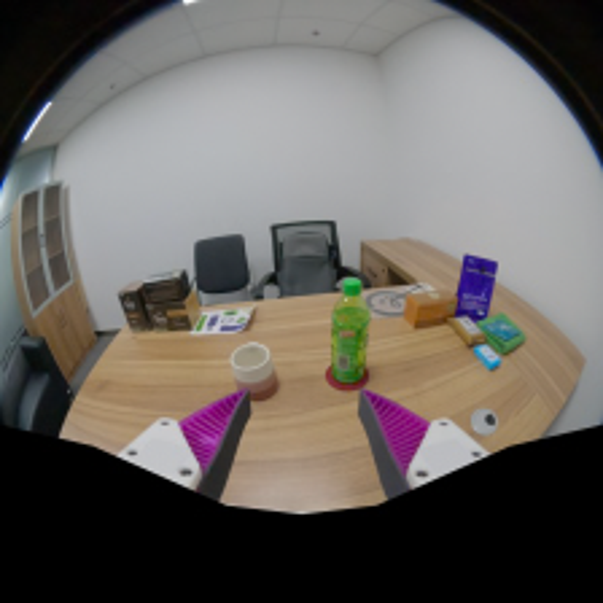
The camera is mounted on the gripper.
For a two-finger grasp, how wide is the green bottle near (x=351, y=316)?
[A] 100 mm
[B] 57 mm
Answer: B
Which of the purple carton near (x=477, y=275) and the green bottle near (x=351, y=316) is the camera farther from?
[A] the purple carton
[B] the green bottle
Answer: A
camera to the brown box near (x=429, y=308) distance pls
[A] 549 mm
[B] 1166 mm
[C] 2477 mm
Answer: A
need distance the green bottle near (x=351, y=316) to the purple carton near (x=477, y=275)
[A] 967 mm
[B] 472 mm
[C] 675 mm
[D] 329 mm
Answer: B
